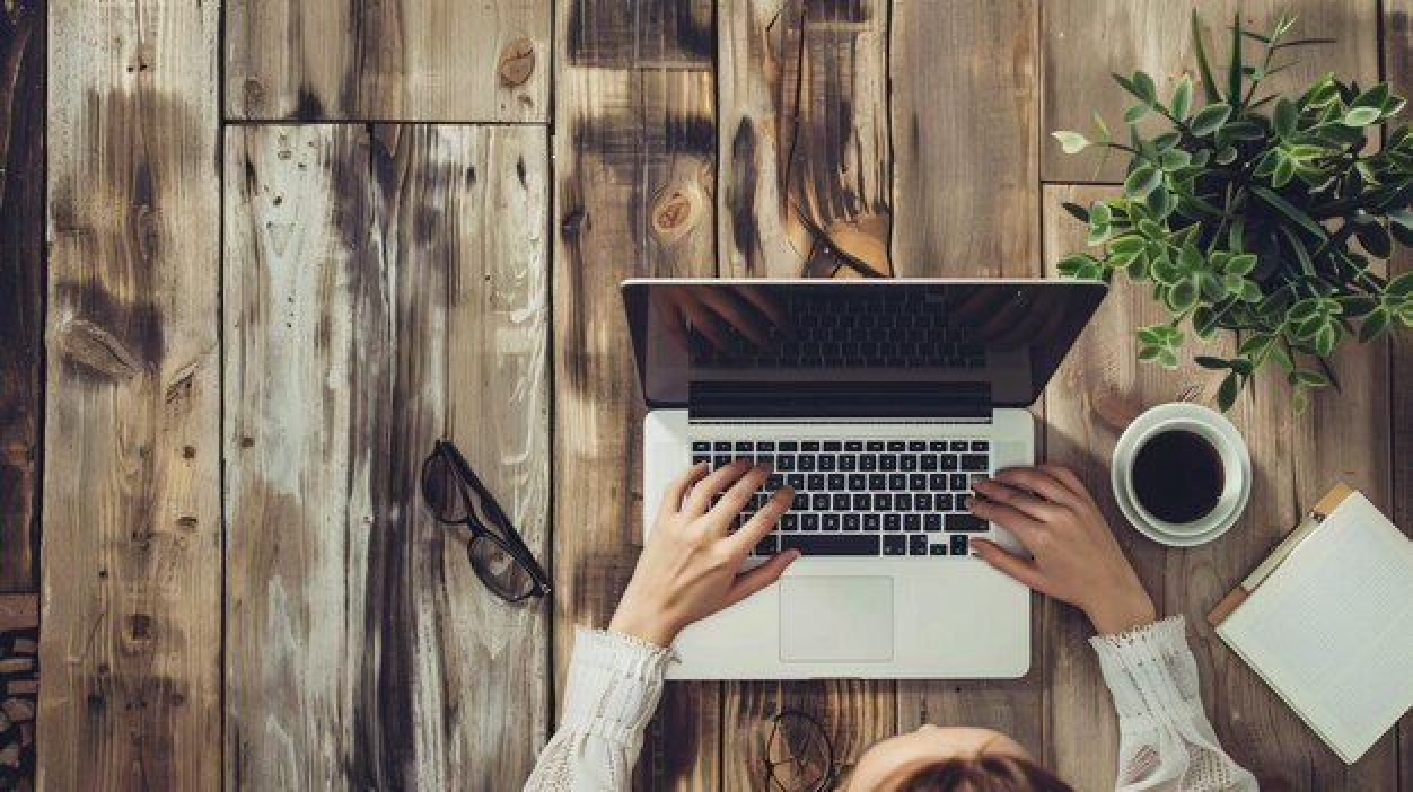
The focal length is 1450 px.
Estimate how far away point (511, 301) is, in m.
1.193
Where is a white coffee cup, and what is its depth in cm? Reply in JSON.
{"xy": [1215, 441], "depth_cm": 112.5}
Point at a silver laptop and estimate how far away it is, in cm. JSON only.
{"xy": [854, 456], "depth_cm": 113.3}
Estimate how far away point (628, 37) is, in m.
1.202
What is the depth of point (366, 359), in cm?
119.2
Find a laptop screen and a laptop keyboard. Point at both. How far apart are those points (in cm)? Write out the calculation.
Laptop screen: at (854, 344), depth ~ 106.3 cm
Laptop keyboard: at (863, 493), depth ~ 113.9 cm
Difference in the image plane ~ 11.5 cm
Depth difference = 113.9 - 106.3 = 7.6 cm
Straight-line distance = sqrt(difference in the image plane**2 + depth difference**2) = sqrt(11.5**2 + 7.6**2) = 13.8 cm
